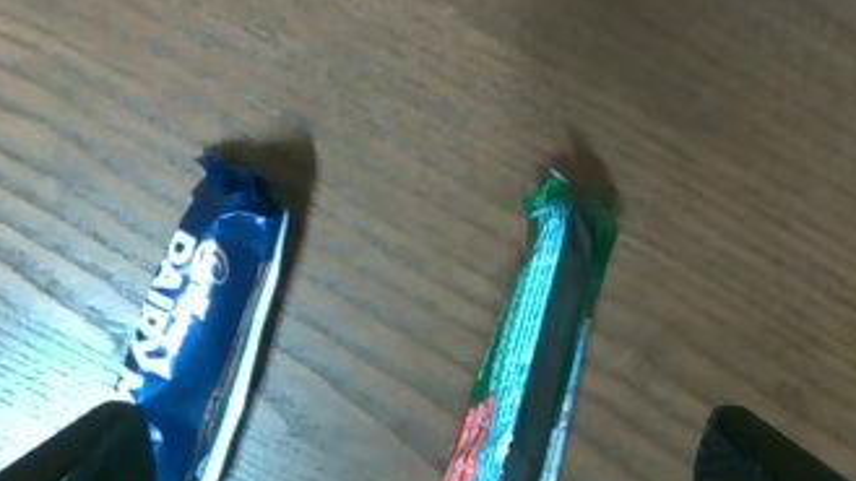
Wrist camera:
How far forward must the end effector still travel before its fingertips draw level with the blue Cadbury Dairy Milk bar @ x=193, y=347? 120 millimeters.
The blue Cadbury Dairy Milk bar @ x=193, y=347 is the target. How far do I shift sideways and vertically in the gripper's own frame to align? Left 63 millimeters, down 84 millimeters.
